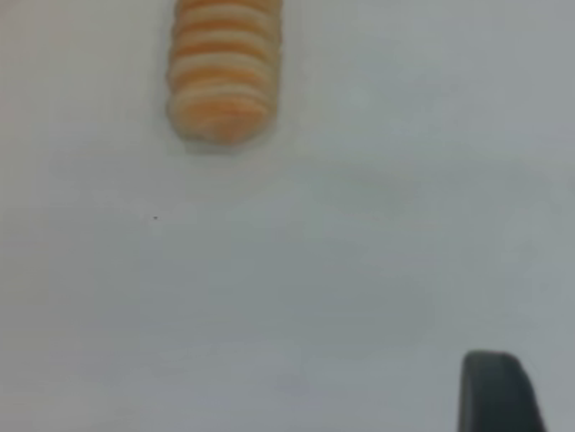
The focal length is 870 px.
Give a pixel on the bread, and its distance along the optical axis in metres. (224, 42), 0.481 metres
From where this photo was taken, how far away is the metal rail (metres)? I can't see the metal rail here.
